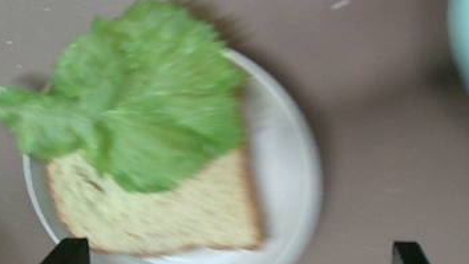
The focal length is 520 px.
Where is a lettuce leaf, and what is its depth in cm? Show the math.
Pixel: (142, 96)
Edge pixels: (82, 35), (166, 188)
Apparent size = √((166 − 82)² + (188 − 35)²) = 175 px
True size ≈ 11.1 cm
Distance = focal length × true size ÷ apparent size = 520 × 11.1 ÷ 175 = 33.0 cm
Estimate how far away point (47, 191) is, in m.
0.36
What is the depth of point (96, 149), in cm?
33.0
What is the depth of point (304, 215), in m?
0.34
